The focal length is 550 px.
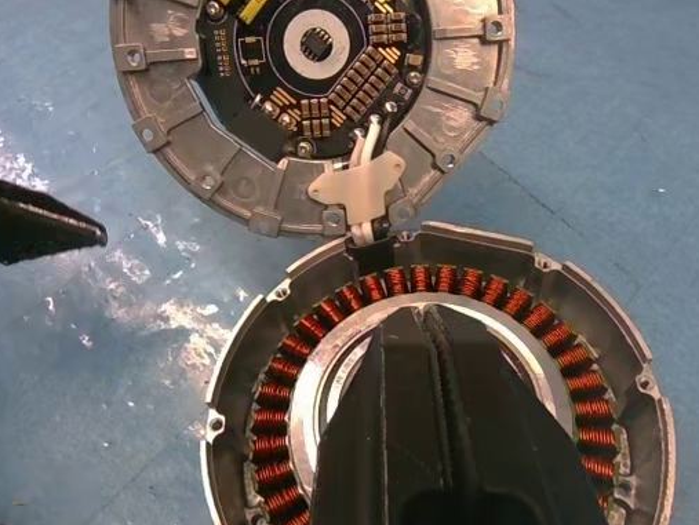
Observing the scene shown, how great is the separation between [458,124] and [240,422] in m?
0.088

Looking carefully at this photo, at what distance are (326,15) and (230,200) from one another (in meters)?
0.049

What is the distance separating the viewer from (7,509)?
14.5 cm

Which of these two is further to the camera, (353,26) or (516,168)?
(516,168)

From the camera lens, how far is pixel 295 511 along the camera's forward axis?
12.0 centimetres

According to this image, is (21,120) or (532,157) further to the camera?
(21,120)

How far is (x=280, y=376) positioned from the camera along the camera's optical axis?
0.435 ft

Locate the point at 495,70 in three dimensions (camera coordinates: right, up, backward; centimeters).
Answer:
(3.5, 4.6, -13.0)

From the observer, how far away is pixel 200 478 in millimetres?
143

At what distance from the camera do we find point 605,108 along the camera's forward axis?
0.645ft

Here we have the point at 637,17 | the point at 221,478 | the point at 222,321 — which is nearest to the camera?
the point at 221,478

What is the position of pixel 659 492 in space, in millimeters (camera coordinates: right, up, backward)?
(58, -43, -99)

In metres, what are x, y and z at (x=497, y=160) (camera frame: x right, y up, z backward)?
(0.052, 0.036, -0.190)

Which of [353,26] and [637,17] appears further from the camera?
[637,17]

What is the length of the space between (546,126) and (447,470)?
163 mm

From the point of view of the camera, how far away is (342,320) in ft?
0.440

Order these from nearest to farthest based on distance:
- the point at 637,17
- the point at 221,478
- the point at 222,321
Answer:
the point at 221,478 < the point at 222,321 < the point at 637,17

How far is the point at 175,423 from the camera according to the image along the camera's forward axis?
0.498ft

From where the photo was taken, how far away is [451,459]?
0.209ft

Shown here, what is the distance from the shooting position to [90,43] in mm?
261

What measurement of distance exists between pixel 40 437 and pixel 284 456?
0.078 meters

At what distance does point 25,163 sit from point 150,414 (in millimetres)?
129
